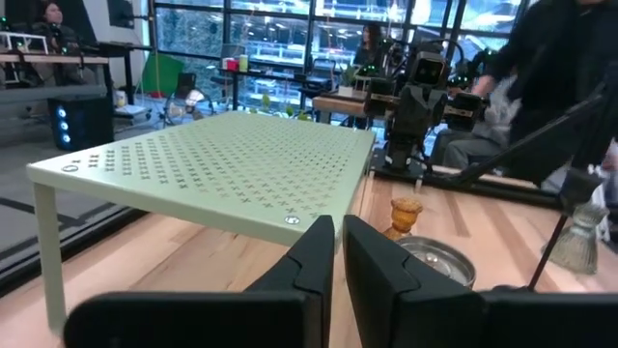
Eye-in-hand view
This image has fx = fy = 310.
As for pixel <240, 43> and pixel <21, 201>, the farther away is pixel <240, 43>.
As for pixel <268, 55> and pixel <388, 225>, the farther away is pixel <268, 55>.
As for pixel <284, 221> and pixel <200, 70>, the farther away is pixel <200, 70>.
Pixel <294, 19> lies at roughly 3.88 meters from the camera.
